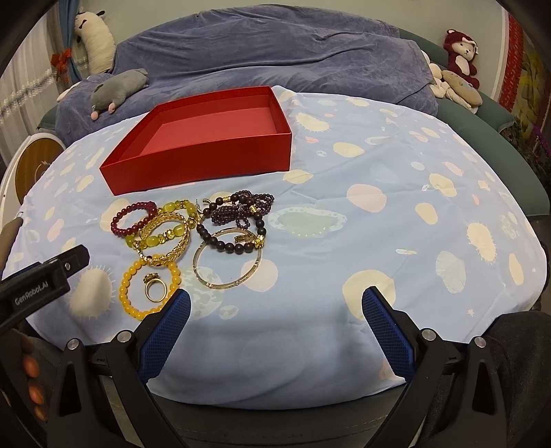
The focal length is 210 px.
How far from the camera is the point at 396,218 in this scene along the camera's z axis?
19.9cm

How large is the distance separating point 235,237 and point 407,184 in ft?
0.725

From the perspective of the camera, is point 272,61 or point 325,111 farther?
point 272,61

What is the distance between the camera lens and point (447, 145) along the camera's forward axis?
1.100 feet

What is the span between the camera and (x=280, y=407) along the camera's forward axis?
106mm

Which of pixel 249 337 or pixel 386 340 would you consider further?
pixel 249 337

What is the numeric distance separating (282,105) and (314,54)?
39.12 inches

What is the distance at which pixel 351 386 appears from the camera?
0.109 m

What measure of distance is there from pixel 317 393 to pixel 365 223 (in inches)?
6.10

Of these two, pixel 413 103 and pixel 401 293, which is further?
pixel 413 103

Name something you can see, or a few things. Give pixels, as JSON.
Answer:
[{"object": "orange bead bracelet", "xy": [125, 284]}, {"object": "red box", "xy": [207, 138]}]

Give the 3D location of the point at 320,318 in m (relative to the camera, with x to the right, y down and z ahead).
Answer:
(0.031, 0.062, 0.141)

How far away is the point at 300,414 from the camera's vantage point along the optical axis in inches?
4.10

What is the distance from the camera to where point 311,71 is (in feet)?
2.864

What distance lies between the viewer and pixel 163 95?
76.7 centimetres

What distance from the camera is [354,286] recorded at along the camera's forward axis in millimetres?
155

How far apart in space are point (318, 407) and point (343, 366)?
3.5 cm

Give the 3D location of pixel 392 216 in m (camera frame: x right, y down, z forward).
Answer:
(0.122, -0.016, 0.201)
